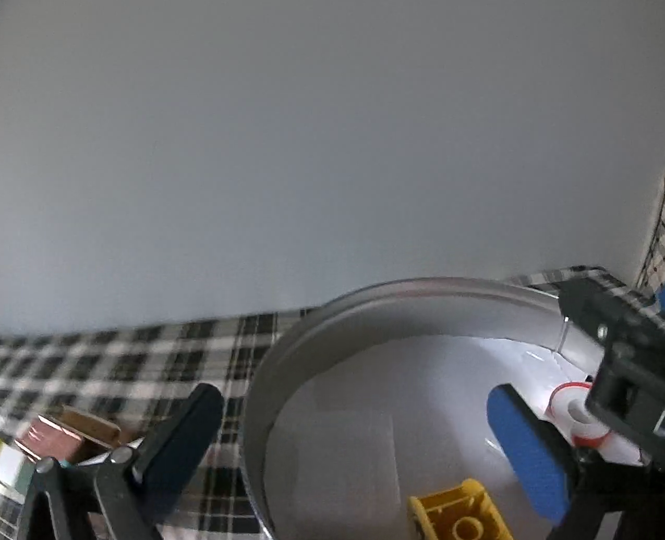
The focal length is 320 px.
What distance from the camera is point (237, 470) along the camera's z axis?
0.173 m

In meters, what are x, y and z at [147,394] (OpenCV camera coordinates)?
(-0.169, 0.107, 0.239)

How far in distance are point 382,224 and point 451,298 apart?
12.1 centimetres

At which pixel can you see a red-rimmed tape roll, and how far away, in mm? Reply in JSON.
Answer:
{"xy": [580, 417], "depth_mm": 148}

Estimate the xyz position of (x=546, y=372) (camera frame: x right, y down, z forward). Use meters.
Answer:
(0.179, 0.083, 0.216)

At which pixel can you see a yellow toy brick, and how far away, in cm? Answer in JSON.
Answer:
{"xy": [462, 539], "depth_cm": 8.5}

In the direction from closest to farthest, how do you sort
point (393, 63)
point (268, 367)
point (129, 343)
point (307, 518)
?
point (307, 518)
point (268, 367)
point (393, 63)
point (129, 343)

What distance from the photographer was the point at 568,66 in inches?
11.18

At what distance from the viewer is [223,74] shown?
26.6 cm

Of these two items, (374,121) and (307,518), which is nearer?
(307,518)

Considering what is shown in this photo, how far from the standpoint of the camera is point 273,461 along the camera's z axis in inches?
6.08

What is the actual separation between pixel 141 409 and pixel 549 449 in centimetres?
28.5

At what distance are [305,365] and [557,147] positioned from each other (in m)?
0.417

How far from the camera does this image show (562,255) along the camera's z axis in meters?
0.400

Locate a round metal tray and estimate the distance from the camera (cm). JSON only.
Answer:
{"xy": [280, 357], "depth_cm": 19.4}

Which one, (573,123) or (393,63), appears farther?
(573,123)

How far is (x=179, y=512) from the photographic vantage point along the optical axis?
13.8 cm

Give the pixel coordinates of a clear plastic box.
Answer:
[353, 466]

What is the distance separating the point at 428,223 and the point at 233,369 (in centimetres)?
25.9

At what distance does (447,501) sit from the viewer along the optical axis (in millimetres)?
110

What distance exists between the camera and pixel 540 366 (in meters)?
0.223
